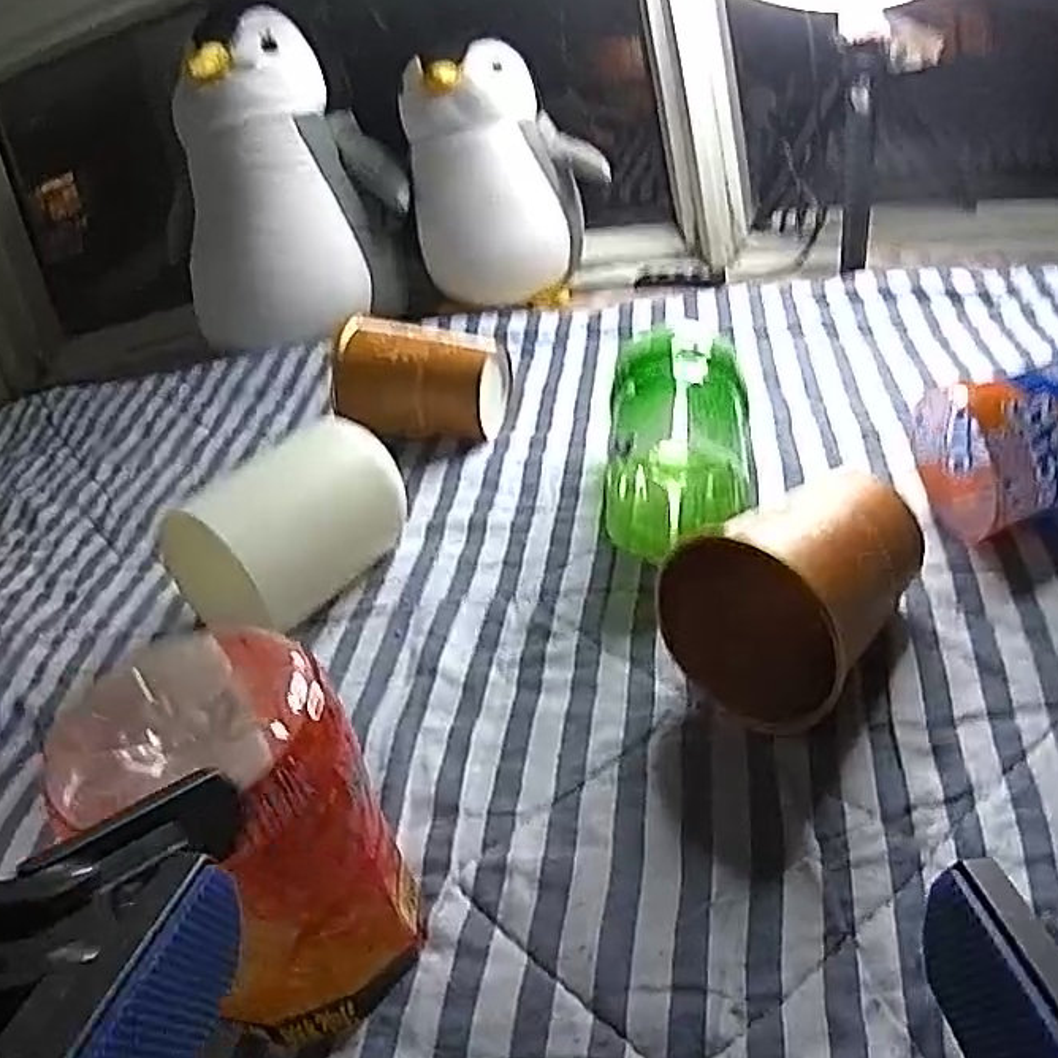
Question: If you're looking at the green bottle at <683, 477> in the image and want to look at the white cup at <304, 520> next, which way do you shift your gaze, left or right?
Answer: Left

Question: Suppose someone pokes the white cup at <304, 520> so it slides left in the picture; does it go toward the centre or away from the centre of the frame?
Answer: Away from the centre

